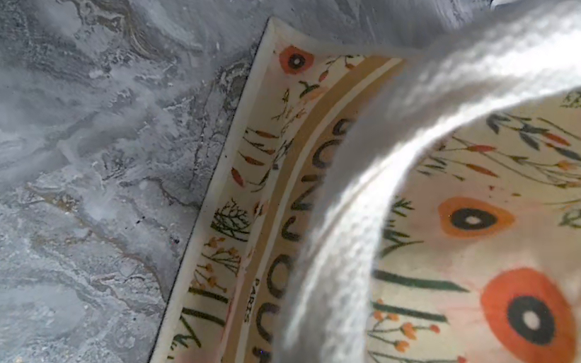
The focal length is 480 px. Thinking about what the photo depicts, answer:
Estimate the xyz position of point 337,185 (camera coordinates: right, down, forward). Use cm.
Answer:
(0.8, 0.0, 7.6)

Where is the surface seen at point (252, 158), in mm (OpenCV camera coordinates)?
(-25, -15, 340)

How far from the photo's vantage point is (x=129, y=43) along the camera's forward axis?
285 mm

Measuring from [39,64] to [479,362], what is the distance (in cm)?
24.1

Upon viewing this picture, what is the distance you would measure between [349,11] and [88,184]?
272mm

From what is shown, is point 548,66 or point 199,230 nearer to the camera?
point 548,66

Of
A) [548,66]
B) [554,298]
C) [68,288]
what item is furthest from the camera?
[68,288]

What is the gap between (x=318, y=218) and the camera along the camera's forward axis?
0.253ft

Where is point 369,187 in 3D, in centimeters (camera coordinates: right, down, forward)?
(1.3, 0.1, 7.4)

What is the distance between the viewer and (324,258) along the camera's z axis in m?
0.076

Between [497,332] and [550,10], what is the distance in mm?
120

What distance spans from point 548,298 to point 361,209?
0.113m

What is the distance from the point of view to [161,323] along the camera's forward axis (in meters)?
0.293

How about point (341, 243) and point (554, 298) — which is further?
point (554, 298)

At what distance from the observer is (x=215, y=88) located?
0.325 m

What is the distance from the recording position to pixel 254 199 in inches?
13.48

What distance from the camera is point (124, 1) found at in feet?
0.927

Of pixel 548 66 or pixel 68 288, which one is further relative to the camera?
pixel 68 288

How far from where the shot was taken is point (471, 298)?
16.3 cm

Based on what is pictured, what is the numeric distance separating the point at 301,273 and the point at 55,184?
8.48 inches

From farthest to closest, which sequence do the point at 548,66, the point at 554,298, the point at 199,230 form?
the point at 199,230
the point at 554,298
the point at 548,66

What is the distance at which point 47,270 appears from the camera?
0.250 metres

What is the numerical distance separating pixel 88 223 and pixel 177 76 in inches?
3.97
